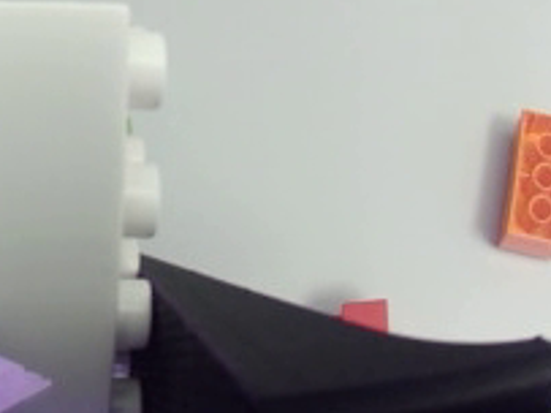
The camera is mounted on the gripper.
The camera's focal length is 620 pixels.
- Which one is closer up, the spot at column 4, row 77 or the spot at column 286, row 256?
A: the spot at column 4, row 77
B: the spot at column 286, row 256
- A: the spot at column 4, row 77
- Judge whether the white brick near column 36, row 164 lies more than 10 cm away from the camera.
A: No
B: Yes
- A: No
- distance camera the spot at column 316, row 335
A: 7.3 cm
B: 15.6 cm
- A: 7.3 cm
